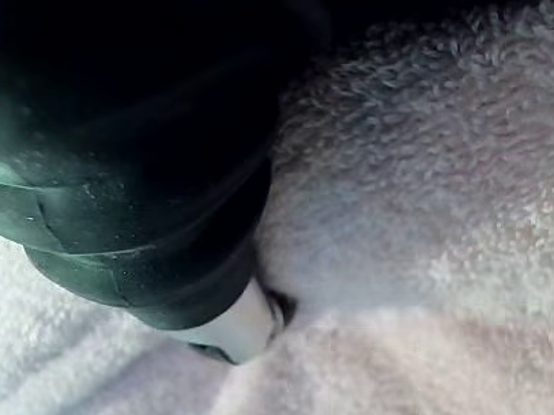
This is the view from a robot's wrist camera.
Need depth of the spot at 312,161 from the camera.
around 6.8 cm
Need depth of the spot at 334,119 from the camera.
around 6.5 cm
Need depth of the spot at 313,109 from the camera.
around 6.6 cm
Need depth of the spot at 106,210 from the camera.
around 5.7 cm
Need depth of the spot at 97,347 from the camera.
around 10.1 cm
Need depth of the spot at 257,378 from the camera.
around 10.3 cm
